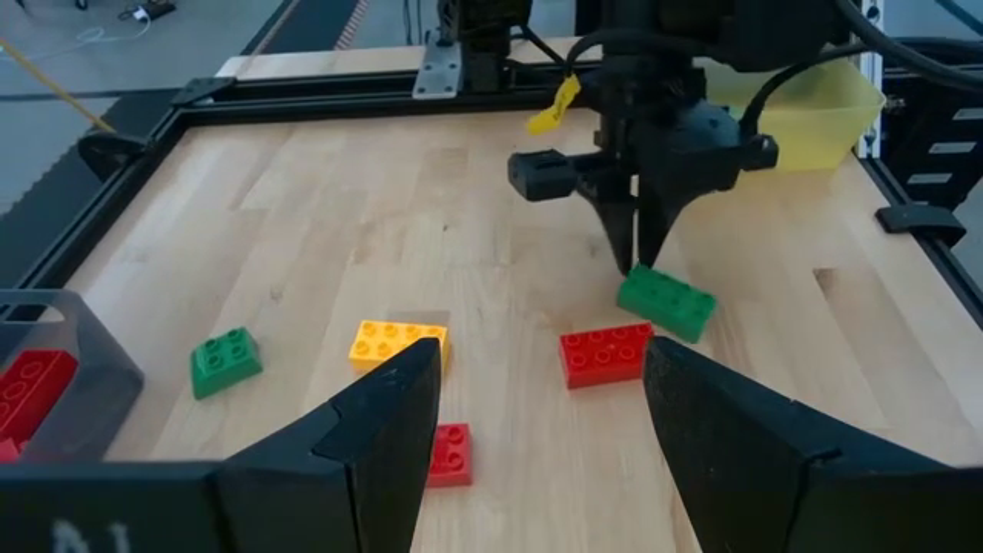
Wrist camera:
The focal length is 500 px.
With pixel x growing to the right, is the yellow block located at (384, 337)'s x-coordinate smaller or larger than the gripper's in the camera image?
Answer:
smaller
A puck slides from the grey bin located at (83, 421) horizontally toward the right border of the image. Will it go over the image's central vertical line?
Answer:
yes
Would packing the red block located at (602, 354) away shrink the tally of items right of the gripper in the camera's view?
Answer:
yes
A point further along the ray from the green block located at (661, 298) past the yellow block located at (384, 337) lies on which side of the yellow block located at (384, 337), right or left?
Answer:
left
